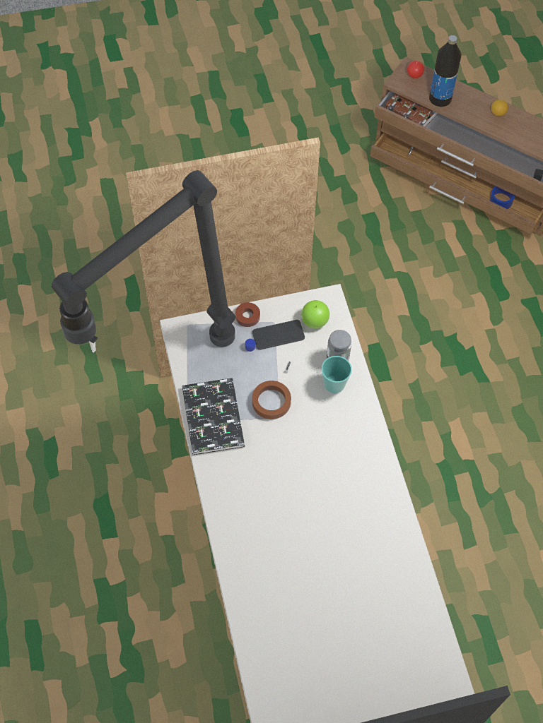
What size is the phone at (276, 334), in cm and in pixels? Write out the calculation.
Real span: about 14.0 cm
Opposite edges: (254, 339), (302, 329)
Span in the image = sqrt((302 - 254)^2 + (339 - 329)^2) = 49 px
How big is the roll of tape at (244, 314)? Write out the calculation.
Real span: about 6.9 cm
Opposite edges: (235, 314), (259, 314)
Span in the image = 259 - 235 = 24 px
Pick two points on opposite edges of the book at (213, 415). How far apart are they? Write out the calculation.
Real span: about 14.0 cm
Opposite edges: (187, 420), (238, 412)
Span in the image = sqrt((238 - 187)^2 + (420 - 412)^2) = 52 px
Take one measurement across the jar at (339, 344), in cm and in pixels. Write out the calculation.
Real span: about 7.0 cm
Opposite edges: (338, 355), (341, 329)
Span in the image = sqrt((341 - 338)^2 + (355 - 329)^2) = 26 px
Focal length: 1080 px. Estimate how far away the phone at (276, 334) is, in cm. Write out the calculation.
Distance = focal length * real span / span in the image = 1080 * 14.0 / 49 = 308.6 cm
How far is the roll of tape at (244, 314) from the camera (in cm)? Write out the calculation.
Distance = focal length * real span / span in the image = 1080 * 6.9 / 24 = 310.5 cm
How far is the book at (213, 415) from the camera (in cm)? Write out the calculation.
Distance = focal length * real span / span in the image = 1080 * 14.0 / 52 = 290.8 cm
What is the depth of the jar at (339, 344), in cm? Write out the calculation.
Distance = focal length * real span / span in the image = 1080 * 7.0 / 26 = 290.8 cm
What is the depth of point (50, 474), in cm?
386.5
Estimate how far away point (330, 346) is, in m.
2.961
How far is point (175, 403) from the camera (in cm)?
400.8
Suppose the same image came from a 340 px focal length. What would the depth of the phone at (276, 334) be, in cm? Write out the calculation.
Distance = focal length * real span / span in the image = 340 * 14.0 / 49 = 97.1 cm
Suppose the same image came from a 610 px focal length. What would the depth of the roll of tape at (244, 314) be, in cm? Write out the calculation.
Distance = focal length * real span / span in the image = 610 * 6.9 / 24 = 175.4 cm
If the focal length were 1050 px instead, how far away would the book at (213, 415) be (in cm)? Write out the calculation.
Distance = focal length * real span / span in the image = 1050 * 14.0 / 52 = 282.7 cm
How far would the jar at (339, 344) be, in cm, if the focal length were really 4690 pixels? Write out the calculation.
Distance = focal length * real span / span in the image = 4690 * 7.0 / 26 = 1262.7 cm
